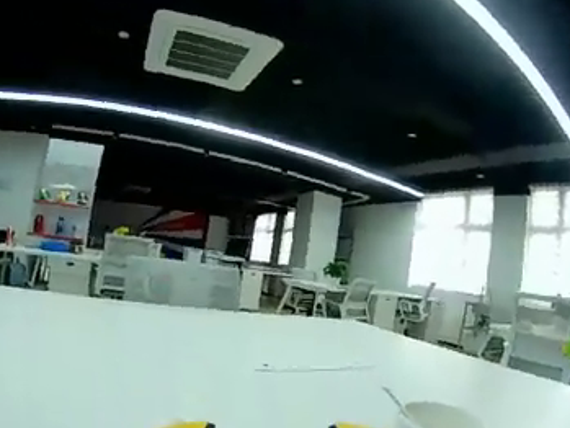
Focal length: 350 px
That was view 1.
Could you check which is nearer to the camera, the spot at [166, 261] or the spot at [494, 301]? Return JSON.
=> {"value": "spot at [166, 261]"}
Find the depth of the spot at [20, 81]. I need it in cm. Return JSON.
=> {"value_cm": 277}
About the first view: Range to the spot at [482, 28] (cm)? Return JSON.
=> {"value_cm": 175}
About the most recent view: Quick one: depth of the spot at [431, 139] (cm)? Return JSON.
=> {"value_cm": 383}
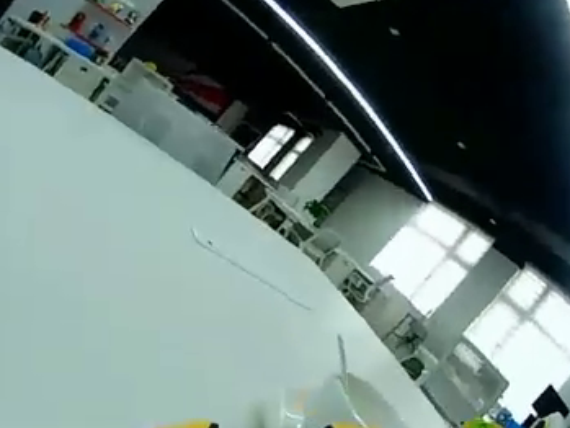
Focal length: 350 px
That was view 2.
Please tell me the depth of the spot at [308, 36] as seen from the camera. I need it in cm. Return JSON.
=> {"value_cm": 375}
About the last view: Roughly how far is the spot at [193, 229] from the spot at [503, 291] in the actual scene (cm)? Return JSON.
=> {"value_cm": 501}
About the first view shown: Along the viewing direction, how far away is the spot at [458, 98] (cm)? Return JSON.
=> {"value_cm": 286}
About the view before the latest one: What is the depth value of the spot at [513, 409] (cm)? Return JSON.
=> {"value_cm": 46}
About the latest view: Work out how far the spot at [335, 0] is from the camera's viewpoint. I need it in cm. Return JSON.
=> {"value_cm": 254}
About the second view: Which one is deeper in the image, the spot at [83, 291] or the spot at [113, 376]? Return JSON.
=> {"value": "spot at [83, 291]"}
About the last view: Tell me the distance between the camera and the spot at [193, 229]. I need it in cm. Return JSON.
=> {"value_cm": 54}
